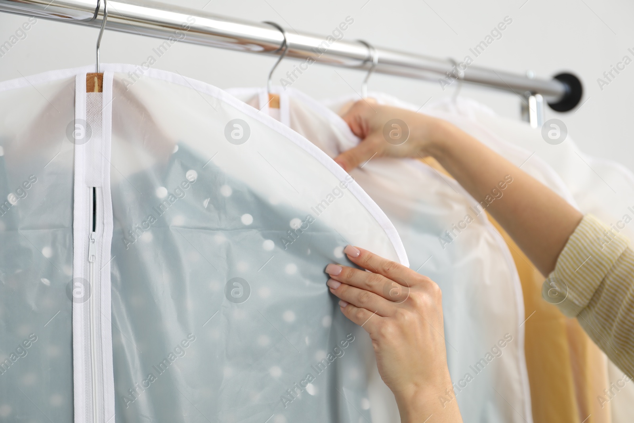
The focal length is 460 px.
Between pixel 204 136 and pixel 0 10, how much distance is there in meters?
0.22

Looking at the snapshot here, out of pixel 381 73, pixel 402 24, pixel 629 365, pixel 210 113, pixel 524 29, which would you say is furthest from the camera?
pixel 524 29

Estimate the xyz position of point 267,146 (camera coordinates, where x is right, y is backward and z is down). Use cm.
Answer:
(-6, -53, -7)

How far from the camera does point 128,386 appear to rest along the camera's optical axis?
0.47 metres

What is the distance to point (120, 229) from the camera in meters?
0.48

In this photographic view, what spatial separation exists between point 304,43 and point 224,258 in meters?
0.32

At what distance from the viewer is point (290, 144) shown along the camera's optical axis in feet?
1.75

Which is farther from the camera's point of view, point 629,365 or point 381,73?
point 381,73

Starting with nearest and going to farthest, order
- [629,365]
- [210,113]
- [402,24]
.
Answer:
[210,113] → [629,365] → [402,24]

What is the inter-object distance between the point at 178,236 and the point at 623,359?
61cm

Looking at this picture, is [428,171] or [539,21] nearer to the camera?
[428,171]

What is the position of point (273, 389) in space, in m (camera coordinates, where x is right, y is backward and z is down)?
(-0.05, -0.53, 0.20)

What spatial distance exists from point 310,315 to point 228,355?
10cm

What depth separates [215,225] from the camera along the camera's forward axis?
20.2 inches

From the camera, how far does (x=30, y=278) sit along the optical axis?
1.49 feet

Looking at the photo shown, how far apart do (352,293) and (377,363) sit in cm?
9

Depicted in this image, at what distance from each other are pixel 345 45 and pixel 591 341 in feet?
1.98

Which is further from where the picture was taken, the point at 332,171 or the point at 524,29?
the point at 524,29

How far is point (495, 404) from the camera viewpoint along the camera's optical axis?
0.69 meters

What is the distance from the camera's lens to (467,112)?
2.75ft

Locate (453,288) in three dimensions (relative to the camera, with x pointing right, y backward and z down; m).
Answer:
(0.20, -0.68, 0.11)

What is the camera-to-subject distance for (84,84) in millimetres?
470

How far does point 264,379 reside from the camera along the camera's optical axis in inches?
20.6
